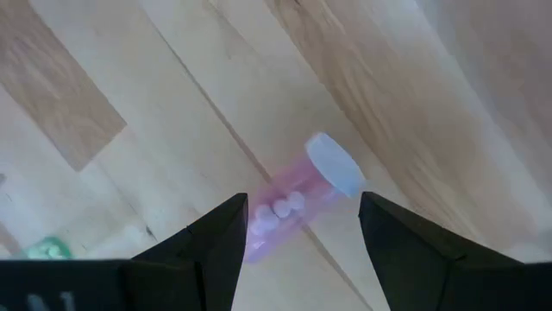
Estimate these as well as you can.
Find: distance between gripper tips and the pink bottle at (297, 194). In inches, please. 0.7
